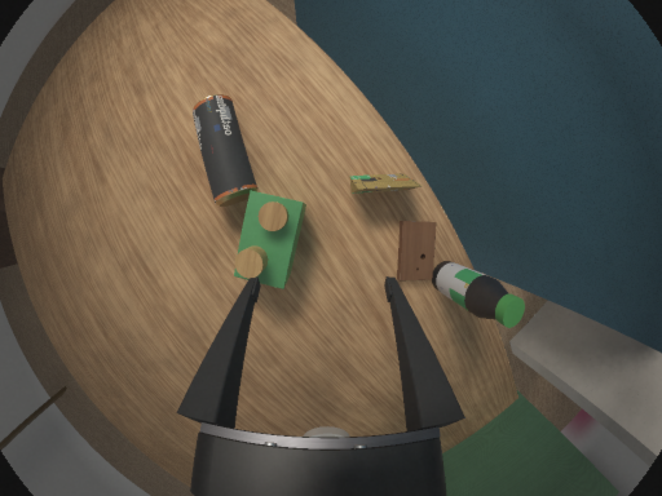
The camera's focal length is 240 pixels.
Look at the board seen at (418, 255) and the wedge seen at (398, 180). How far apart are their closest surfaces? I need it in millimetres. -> 38 millimetres
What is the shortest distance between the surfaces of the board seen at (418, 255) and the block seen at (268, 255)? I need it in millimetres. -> 120 millimetres
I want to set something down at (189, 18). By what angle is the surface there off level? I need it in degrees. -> 0 deg
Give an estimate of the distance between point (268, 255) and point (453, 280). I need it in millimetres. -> 210 millimetres
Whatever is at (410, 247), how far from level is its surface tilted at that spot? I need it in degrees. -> 0 deg
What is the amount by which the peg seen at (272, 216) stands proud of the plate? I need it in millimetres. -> 13 millimetres
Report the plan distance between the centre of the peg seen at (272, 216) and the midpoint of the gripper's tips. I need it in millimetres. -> 61 millimetres
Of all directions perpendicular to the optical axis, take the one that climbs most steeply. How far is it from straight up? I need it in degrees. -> 82 deg
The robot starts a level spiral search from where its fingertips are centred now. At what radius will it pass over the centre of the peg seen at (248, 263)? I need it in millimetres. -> 67 millimetres
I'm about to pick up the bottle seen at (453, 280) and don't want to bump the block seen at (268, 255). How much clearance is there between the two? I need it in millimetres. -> 187 millimetres
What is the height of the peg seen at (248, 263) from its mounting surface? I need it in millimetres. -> 23 millimetres
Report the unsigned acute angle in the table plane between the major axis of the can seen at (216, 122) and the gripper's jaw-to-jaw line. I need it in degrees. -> 72 deg
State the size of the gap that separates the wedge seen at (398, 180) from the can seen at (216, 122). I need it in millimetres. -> 110 millimetres
